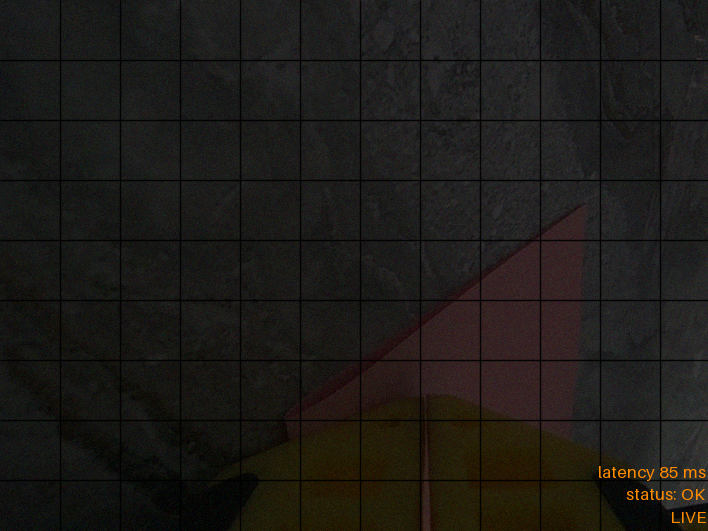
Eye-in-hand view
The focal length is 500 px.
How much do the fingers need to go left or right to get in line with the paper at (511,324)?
Right 2.1 cm.
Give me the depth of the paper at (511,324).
About 12.0 cm.
